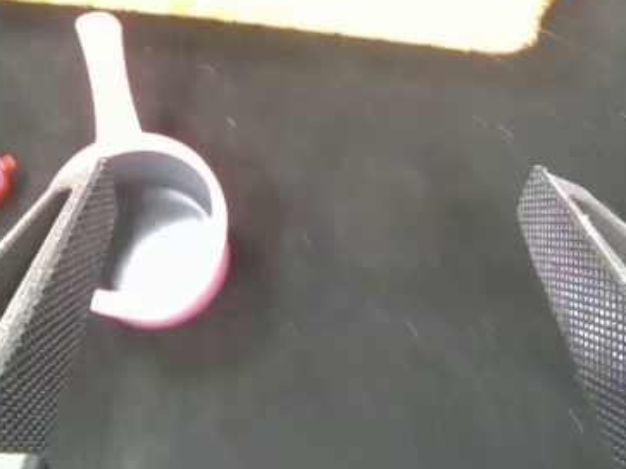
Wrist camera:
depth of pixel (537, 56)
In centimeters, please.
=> 37.1 cm
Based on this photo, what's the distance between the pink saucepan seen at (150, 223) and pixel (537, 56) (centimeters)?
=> 26.9 cm
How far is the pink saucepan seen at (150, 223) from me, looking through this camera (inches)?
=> 12.6 in
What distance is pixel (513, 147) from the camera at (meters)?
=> 0.349 m
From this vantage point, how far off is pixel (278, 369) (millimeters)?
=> 298 mm
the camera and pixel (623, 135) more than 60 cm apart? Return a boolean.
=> false
